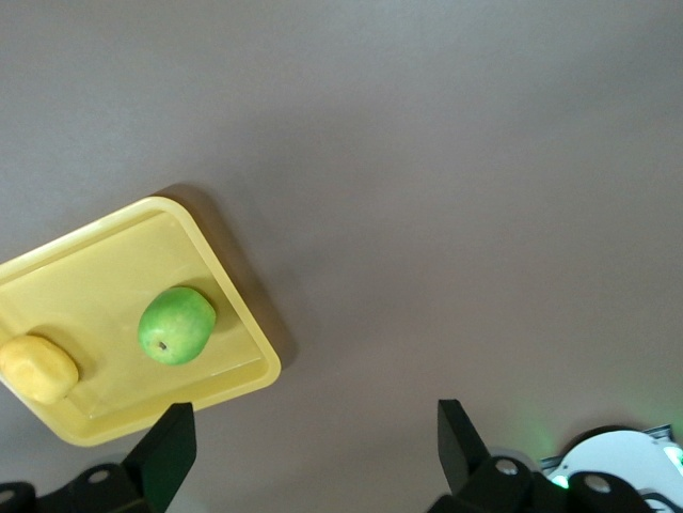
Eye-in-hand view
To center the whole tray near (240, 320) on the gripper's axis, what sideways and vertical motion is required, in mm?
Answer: 111 mm to the left, 54 mm down.
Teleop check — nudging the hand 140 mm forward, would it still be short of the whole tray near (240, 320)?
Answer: Yes.
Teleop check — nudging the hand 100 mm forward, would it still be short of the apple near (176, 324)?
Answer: Yes.
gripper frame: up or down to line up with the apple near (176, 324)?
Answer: Down.
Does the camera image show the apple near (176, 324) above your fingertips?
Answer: Yes.
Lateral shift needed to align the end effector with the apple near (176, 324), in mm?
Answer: 160 mm to the left.
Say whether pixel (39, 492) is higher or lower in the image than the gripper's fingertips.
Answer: Lower.
